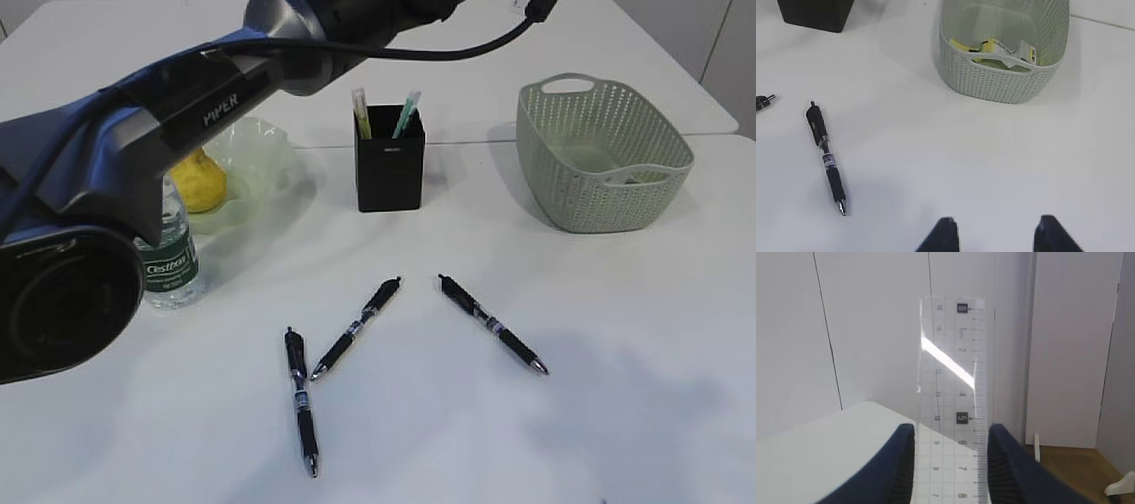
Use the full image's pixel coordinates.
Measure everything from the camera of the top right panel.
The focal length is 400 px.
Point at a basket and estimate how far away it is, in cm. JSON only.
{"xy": [1003, 78], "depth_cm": 46.1}
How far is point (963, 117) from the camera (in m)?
0.502
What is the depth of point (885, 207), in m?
0.426
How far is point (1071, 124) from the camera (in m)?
0.527
